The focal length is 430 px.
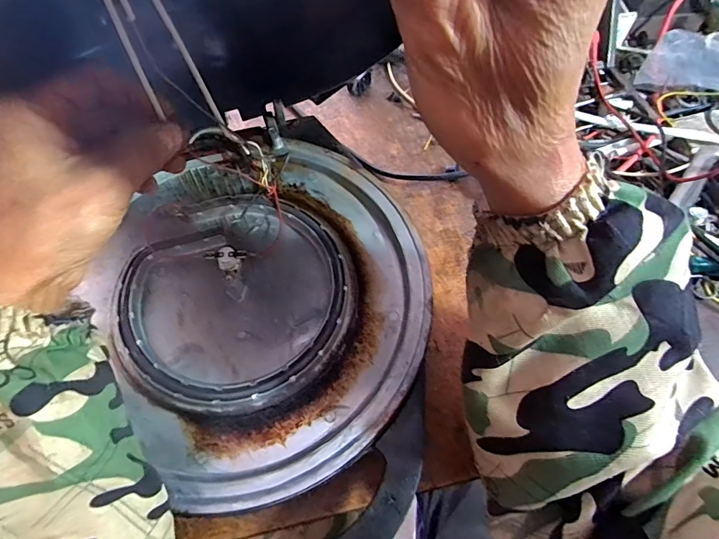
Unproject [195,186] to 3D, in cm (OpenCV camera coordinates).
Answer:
(-15.1, -7.7, 39.6)

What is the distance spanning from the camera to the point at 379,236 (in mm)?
371

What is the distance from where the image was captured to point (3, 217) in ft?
0.642

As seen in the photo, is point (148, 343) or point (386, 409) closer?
point (386, 409)

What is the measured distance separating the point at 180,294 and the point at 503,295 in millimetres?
259

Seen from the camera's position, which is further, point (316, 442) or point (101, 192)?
point (316, 442)

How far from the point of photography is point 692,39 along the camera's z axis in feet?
1.821

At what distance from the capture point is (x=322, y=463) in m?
0.283

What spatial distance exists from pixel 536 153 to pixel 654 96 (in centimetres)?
48.8

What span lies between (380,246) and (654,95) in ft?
1.345

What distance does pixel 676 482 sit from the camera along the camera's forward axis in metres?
0.247

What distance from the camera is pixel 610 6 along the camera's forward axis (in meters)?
0.486

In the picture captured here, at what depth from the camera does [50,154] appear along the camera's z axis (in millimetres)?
207

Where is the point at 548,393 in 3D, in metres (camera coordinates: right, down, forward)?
(0.100, 0.066, 0.227)

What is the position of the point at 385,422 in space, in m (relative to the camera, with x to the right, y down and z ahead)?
(0.017, 0.105, 0.293)

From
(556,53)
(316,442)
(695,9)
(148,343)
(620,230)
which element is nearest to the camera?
(556,53)

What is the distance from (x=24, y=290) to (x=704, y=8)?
0.825m

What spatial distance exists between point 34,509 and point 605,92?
24.39 inches

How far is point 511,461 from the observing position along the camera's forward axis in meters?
0.257

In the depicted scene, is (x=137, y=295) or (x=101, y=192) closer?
(x=101, y=192)

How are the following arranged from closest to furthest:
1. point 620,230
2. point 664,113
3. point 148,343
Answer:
point 620,230 < point 148,343 < point 664,113

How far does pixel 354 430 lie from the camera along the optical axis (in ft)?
0.961

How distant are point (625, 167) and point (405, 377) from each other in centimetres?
36.3
